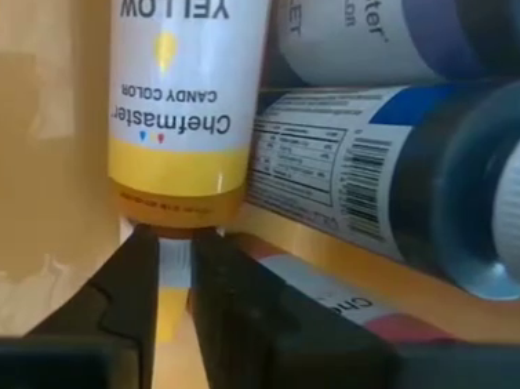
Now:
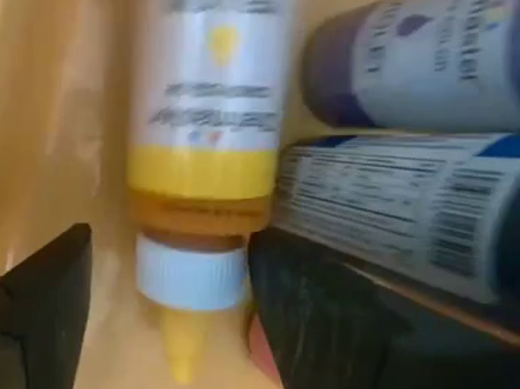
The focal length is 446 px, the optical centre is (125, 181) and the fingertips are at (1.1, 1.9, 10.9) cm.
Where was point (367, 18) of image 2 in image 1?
out of view
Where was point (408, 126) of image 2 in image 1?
[329, 81]
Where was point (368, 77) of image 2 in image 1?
[292, 36]
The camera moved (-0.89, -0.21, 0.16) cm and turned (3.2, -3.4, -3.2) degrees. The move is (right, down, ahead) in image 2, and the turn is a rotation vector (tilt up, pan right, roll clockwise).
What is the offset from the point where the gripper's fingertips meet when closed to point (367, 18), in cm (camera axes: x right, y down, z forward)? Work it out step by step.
Same point in image 1: out of view, so can't triangulate
Depth: about 10.1 cm
Right of the camera = (x - centre x) * depth / focal length = (367 - 125) * 10.1 / 446 = 5.5 cm
Down from the camera = (y - centre y) * depth / focal length = (18 - 181) * 10.1 / 446 = -3.7 cm
Offset = (right, down, depth) - fingertips = (5.5, -3.7, 10.1) - (1.1, 1.9, 10.9) = (4.4, -5.6, -0.8) cm
Between the fingers? no
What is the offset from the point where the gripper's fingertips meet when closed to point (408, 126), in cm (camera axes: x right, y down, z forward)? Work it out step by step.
Same point in image 1: (329, 81)
Lens distortion: small
Without the rotation = (329, 81) rotated by (-3.2, 3.4, 3.2) degrees = (364, 117)
Shift in x = 364 - 408 = -44 px
Pixels from centre = 364 - 125 = 239 px
Depth = (focal length * move right - pixels from centre * move ahead) / shift = (446 * (-0.89) - 239 * 0.16) / (-44) = (-396.94 - 38.24) / (-44) = -435.18 / (-44) = 9.9 cm
Right of the camera = (x - centre x) * depth / focal length = (408 - 125) * 9.9 / 446 = 6.3 cm
Down from the camera = (y - centre y) * depth / focal length = (126 - 181) * 9.9 / 446 = -1.2 cm
Offset = (right, down, depth) - fingertips = (6.3, -1.2, 9.9) - (1.1, 1.9, 10.9) = (5.2, -3.1, -1.0) cm
Between the fingers? no
